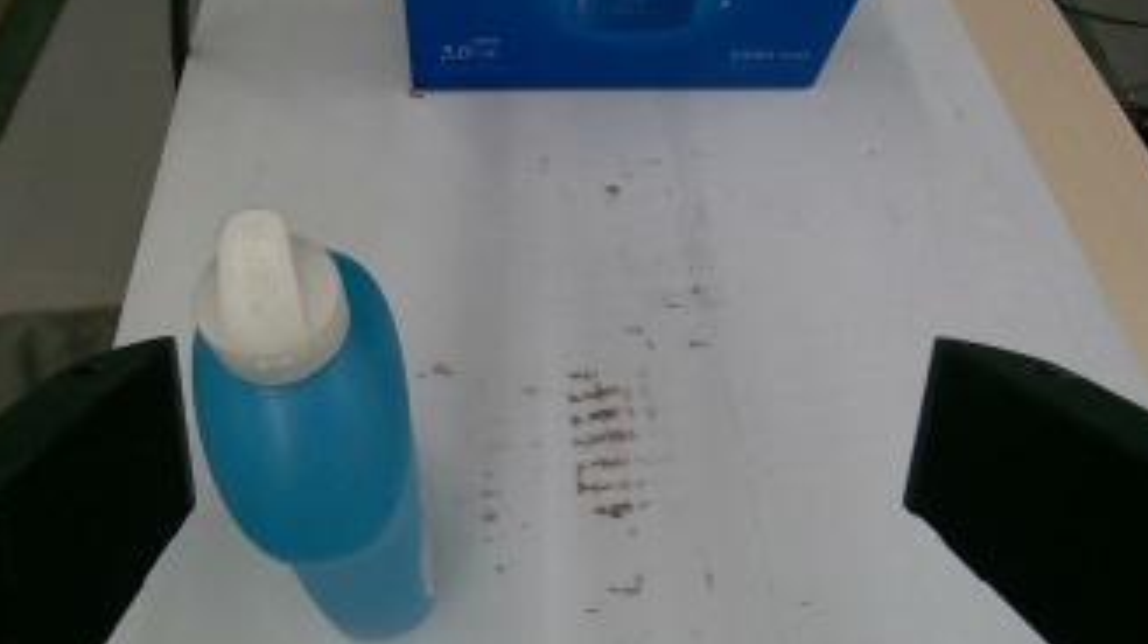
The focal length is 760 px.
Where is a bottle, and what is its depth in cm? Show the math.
Pixel: (295, 351)
Opposite edges: (203, 440), (408, 411)
Size in the image = √((408 - 203)² + (440 - 411)²) = 207 px
Actual size ≈ 4.9 cm
Distance from the camera = focal length · actual size / size in the image = 760 · 4.9 / 207 = 18.0 cm
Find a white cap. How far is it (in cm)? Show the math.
Pixel: (271, 292)
Opposite edges: (215, 262), (334, 354)
Size in the image = √((334 - 215)² + (354 - 262)²) = 150 px
Actual size ≈ 3.2 cm
Distance from the camera = focal length · actual size / size in the image = 760 · 3.2 / 150 = 16.2 cm
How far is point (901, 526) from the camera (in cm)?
33.0
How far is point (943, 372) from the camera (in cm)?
8.8
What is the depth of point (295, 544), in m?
0.188
